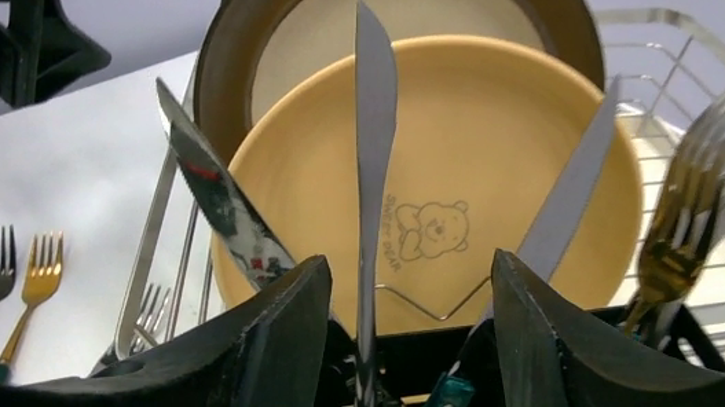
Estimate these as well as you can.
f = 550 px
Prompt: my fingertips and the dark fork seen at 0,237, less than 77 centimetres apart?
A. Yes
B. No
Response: A

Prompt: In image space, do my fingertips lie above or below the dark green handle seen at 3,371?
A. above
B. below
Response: A

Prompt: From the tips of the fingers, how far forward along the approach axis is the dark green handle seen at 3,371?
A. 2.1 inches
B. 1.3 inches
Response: A

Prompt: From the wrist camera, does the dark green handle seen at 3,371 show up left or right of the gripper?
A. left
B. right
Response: A

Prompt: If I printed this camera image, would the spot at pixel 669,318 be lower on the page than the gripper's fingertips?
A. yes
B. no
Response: A

